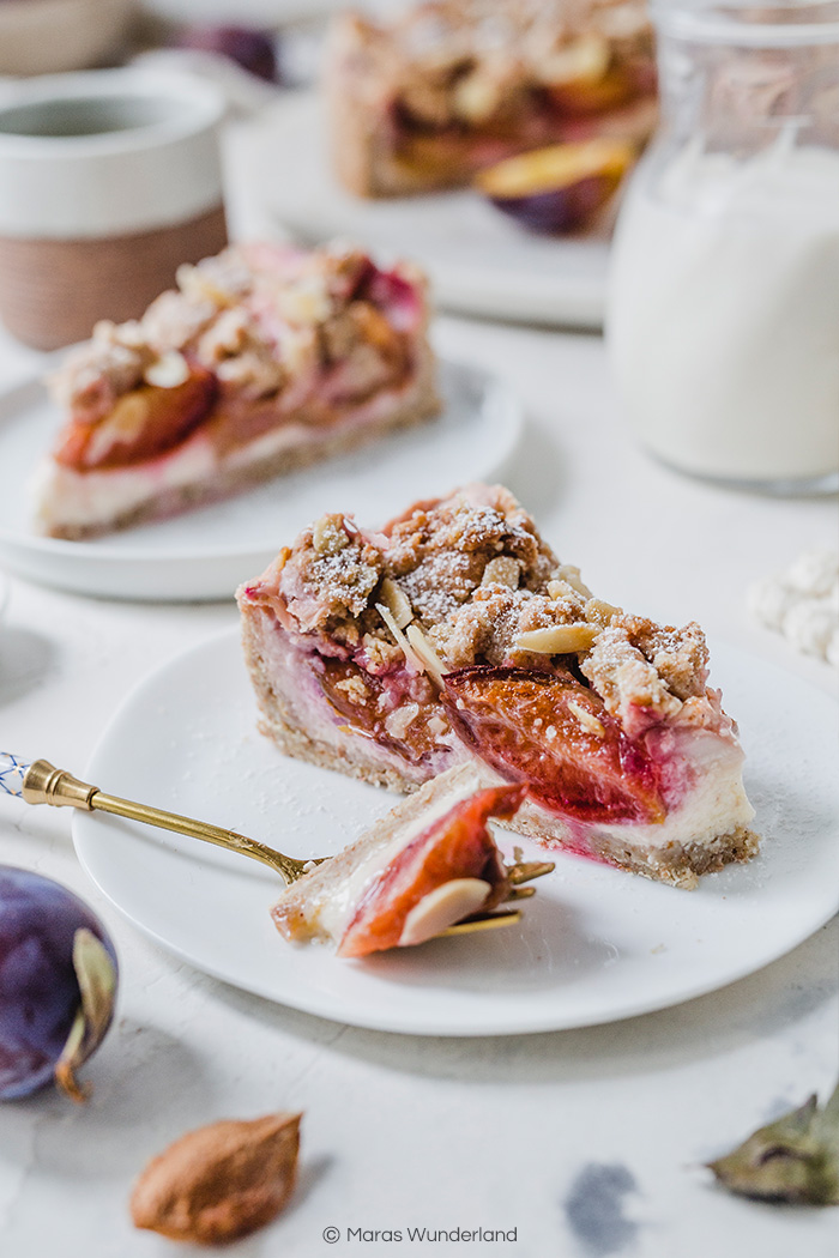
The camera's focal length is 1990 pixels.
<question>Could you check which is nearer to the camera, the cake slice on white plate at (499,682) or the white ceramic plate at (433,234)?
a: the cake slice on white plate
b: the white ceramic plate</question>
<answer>a</answer>
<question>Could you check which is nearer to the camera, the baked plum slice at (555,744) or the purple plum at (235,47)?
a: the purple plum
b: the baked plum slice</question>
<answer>b</answer>
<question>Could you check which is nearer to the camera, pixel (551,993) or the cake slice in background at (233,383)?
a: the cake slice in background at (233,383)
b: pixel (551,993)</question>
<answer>b</answer>
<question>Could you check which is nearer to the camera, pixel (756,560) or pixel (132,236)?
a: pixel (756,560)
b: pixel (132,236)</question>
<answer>a</answer>
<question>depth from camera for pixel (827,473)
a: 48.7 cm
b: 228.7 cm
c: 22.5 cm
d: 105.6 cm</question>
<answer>a</answer>
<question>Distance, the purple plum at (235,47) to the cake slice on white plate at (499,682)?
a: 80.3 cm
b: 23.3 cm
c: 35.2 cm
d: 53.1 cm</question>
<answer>d</answer>
